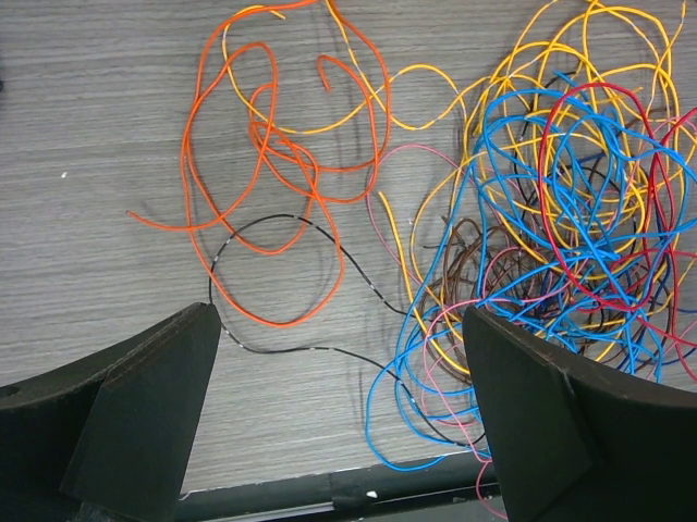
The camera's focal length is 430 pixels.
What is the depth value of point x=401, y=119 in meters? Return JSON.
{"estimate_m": 0.258}
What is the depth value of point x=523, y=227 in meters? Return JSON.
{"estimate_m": 0.263}
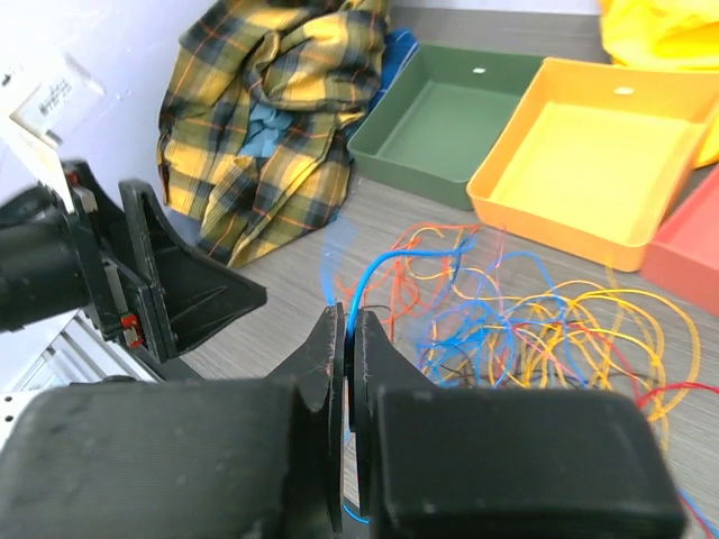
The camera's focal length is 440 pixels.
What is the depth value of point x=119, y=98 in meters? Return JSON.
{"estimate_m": 0.628}
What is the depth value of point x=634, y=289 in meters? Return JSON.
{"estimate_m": 0.422}
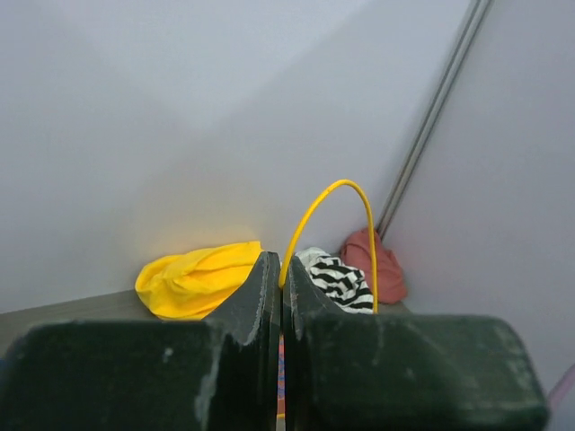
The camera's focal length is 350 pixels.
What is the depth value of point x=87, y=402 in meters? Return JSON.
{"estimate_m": 0.029}
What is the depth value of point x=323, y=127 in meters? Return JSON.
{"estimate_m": 0.776}
